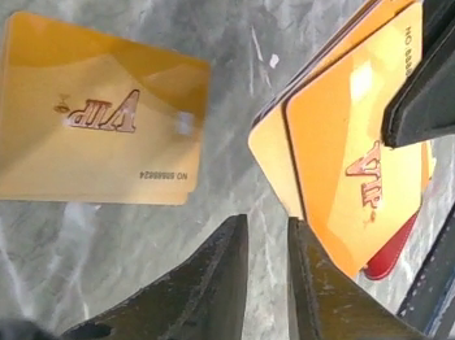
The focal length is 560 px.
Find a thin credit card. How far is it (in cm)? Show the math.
Position in the image: (98, 116)
Edges: (85, 200), (110, 37)
Apparent size = √((110 − 85)² + (200 − 37)²) = 165 px
True size ≈ 5.6 cm
Distance from the camera = focal length × true size ÷ apparent size = 560 × 5.6 ÷ 165 = 19.0 cm
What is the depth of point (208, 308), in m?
0.09
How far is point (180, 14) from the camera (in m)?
0.21
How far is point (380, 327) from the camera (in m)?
0.08
